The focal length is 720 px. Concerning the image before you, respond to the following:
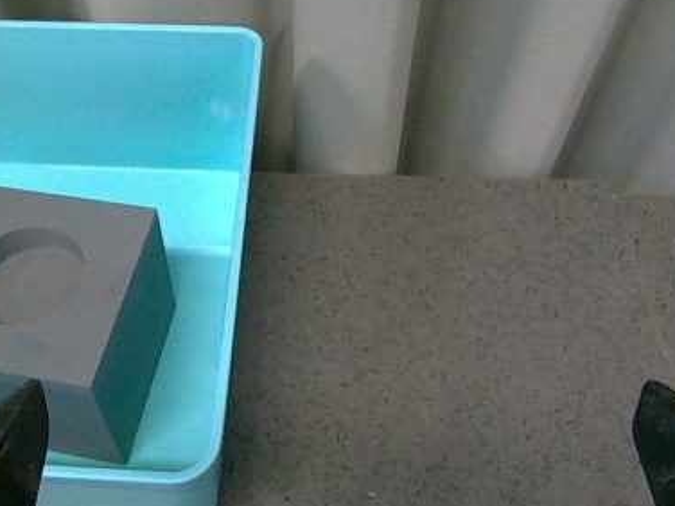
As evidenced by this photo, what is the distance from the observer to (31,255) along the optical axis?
305 mm

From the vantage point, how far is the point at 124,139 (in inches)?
16.41

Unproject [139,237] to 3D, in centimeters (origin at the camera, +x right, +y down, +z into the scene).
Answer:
(-8.6, -0.7, 30.2)

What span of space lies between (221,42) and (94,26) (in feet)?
0.22

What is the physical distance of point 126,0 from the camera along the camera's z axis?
36.6 cm

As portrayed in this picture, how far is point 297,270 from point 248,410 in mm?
88

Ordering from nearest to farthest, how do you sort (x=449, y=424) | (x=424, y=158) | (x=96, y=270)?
(x=96, y=270)
(x=449, y=424)
(x=424, y=158)

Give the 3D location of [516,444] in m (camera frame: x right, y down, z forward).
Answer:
(0.083, 0.090, 0.347)

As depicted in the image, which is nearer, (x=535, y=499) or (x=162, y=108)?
(x=535, y=499)

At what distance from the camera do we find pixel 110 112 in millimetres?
401

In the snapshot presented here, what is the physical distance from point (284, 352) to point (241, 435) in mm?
49

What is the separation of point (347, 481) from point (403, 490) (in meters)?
0.03

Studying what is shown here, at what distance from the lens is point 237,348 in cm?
36.5

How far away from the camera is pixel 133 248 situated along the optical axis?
0.977 feet

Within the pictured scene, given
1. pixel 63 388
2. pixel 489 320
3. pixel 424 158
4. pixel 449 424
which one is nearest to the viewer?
pixel 63 388

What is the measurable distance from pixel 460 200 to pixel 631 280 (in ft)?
0.34

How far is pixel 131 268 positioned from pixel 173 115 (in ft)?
0.47

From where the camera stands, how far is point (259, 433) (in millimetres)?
338

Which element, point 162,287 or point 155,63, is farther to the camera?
point 155,63

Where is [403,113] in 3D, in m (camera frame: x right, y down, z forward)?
(0.038, -0.082, 0.426)

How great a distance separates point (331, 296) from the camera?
390 millimetres

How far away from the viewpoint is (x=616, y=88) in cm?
46.0

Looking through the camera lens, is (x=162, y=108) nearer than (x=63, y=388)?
No
